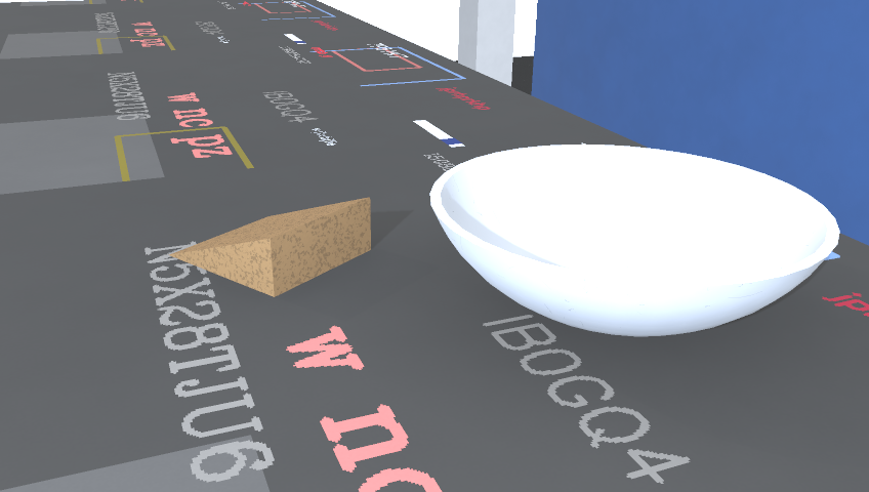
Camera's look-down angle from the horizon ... 23 deg
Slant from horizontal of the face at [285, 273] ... 90 deg
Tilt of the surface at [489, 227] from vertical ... 44 deg
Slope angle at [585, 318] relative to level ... 46 deg
